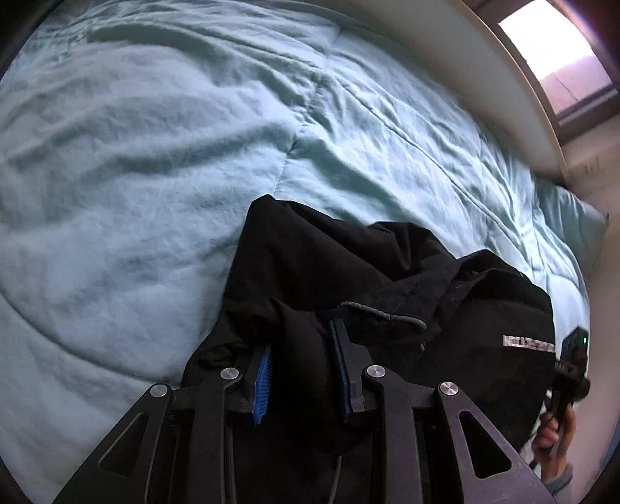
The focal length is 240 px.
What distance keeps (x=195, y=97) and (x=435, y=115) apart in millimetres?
378

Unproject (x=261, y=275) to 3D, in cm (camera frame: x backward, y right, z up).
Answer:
(-13.4, -2.5, -0.7)

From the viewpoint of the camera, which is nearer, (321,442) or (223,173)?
(321,442)

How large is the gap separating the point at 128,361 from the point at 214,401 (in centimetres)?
8.4

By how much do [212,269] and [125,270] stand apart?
55mm

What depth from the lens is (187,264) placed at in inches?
5.06

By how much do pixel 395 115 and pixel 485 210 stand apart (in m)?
0.233

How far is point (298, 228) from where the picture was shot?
0.143 m

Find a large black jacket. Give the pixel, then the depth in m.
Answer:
[349,267], 0.143 m

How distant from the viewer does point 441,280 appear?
0.148m

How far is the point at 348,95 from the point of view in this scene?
0.213 meters

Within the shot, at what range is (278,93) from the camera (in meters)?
0.175

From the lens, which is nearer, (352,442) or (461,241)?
(352,442)

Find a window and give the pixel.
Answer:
[554,50]

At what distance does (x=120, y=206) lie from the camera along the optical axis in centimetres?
11.2

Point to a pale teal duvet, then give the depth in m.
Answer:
(135,155), 0.118 m

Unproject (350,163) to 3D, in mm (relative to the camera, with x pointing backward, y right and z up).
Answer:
(-198, 40, 90)

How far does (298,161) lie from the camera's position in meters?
0.175

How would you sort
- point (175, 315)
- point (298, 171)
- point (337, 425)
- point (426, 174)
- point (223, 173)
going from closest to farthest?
point (337, 425) < point (175, 315) < point (223, 173) < point (298, 171) < point (426, 174)

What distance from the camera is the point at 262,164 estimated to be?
6.33 inches
